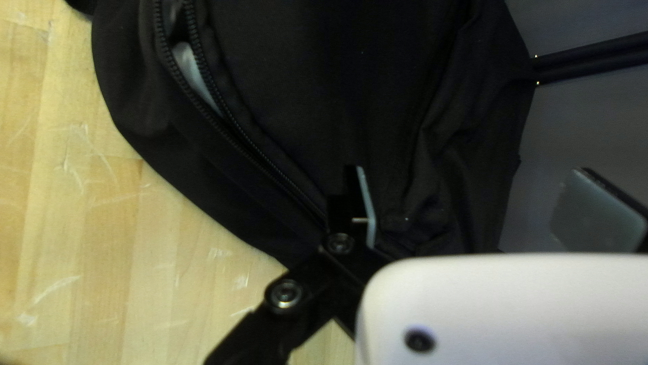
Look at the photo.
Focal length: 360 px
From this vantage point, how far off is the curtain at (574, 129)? 57.1 centimetres
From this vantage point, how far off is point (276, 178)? 17.9 centimetres
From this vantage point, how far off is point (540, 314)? 6.7 centimetres
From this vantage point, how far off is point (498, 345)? 6.2 centimetres
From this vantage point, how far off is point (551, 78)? 59.1 centimetres
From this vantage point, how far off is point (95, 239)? 21.9 centimetres
